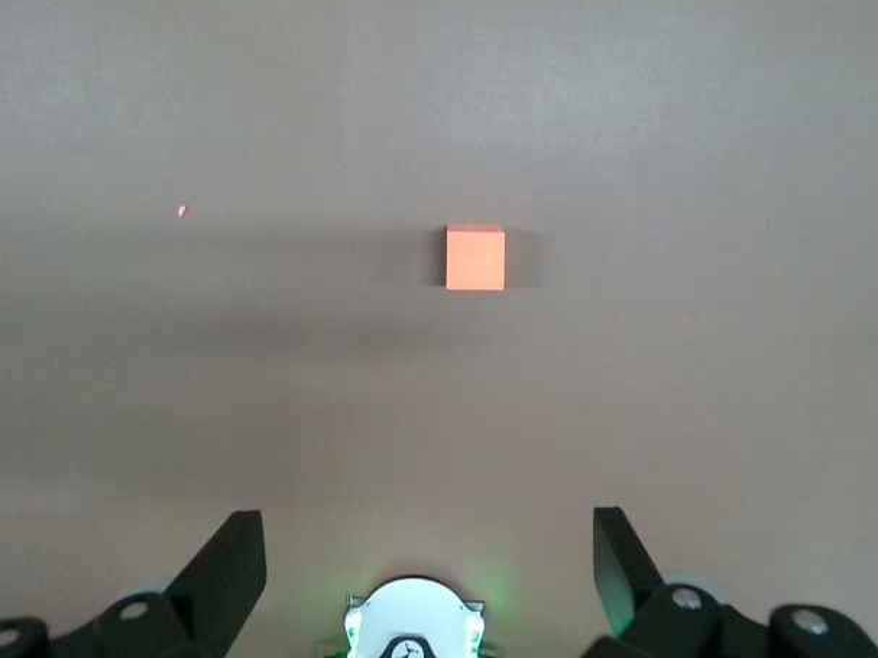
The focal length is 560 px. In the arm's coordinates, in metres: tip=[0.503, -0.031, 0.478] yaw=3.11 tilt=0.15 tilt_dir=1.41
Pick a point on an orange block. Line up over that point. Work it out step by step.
Orange block: pixel (473, 245)
Spot straight below the gripper: (459, 262)
Error right in the image ≈ 0.014 m
Error up in the image ≈ 0.017 m
Image right, in the arm's axes = (cos(yaw), sin(yaw)) = (cos(3.11), sin(3.11)) = (-1.000, 0.032)
Image up, in the arm's axes = (-sin(yaw), cos(yaw)) = (-0.032, -1.000)
Move = error right × image right + error up × image up = 0.014 × (-1.000, 0.032) + 0.017 × (-0.032, -1.000) = (-0.015, -0.017) m
Target = tip + move = (0.503, -0.031) + (-0.015, -0.017) = (0.488, -0.048) m
Distance to move = √((-0.015)² + (-0.017)²) = 0.023 m
Lined up before moving (within 0.02 m)? 0.023 ≥ 0.02, so no
